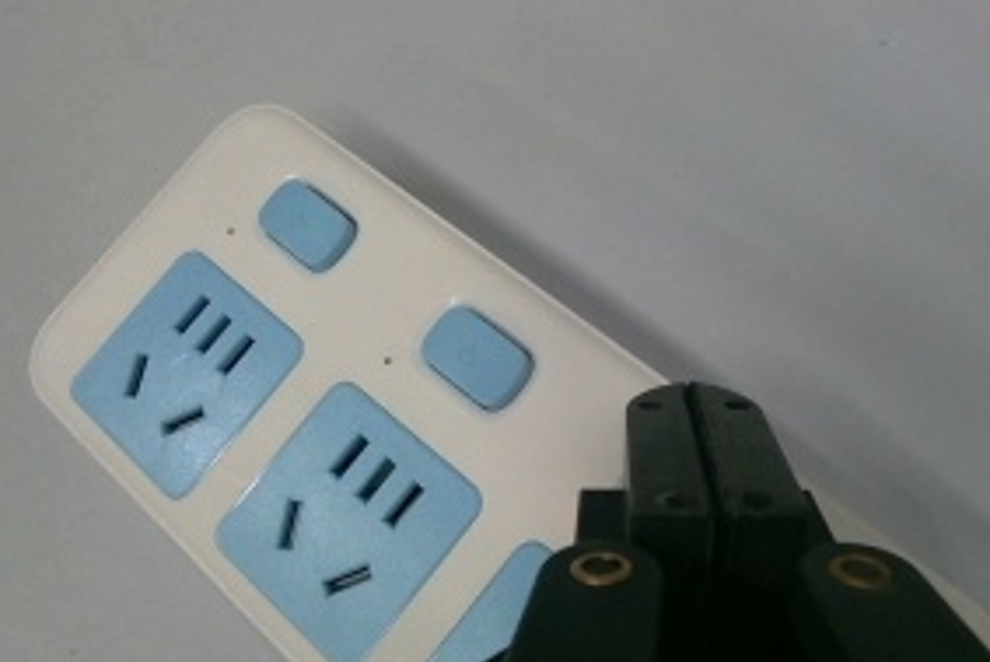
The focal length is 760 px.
the blue switch button at column 477, row 359 aperture needed - 1.1 cm
range the power strip at column 334, row 390 to the blue switch button at column 477, row 359 - 2.5 cm
the power strip depth estimate - 12.6 cm
